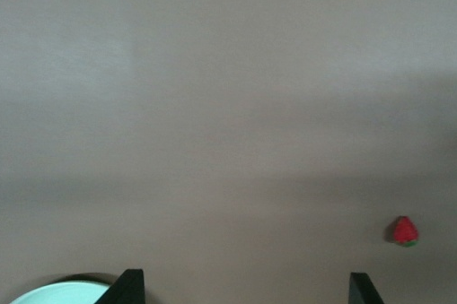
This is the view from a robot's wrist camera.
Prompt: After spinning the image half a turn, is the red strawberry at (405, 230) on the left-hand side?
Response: yes

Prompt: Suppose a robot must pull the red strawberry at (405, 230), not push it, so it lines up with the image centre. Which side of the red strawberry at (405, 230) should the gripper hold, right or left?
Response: left

